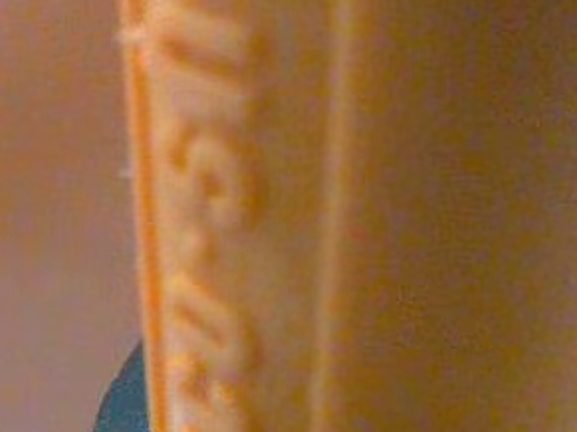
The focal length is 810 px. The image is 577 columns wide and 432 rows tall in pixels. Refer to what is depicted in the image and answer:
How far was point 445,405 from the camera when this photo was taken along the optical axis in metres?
0.054

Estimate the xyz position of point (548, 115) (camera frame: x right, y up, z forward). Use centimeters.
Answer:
(1.4, 0.6, 4.6)

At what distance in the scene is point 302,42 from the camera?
47mm

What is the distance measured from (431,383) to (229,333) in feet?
0.048

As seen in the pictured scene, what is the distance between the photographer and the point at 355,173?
49 mm

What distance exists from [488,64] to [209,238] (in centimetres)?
2.2

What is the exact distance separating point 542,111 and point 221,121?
19 mm

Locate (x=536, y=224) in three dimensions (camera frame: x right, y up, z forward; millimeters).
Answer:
(15, -1, 48)

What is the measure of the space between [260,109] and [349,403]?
0.82 inches

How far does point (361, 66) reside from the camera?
4.6cm

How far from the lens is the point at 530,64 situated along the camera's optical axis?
4.5 cm

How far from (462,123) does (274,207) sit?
1.3cm

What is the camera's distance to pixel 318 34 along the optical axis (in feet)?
0.153

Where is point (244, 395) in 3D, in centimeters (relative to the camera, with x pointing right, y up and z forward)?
(-0.3, -1.3, 5.9)

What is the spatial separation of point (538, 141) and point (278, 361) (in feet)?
0.076

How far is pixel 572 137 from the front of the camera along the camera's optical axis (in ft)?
0.152

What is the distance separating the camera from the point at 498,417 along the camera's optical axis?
5.4 centimetres

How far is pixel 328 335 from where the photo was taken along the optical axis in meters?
0.054
